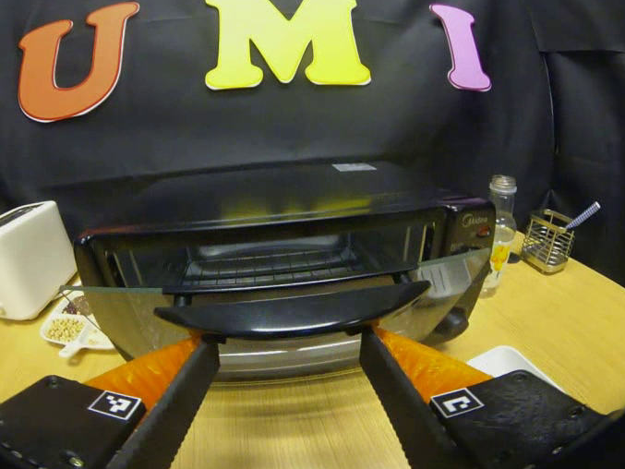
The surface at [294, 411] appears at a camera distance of 21 centimeters.
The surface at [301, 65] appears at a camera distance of 45 centimeters.
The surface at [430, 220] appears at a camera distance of 19 centimeters.
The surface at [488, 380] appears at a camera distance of 8 centimeters.
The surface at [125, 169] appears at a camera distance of 43 centimeters.
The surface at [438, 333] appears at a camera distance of 24 centimeters.
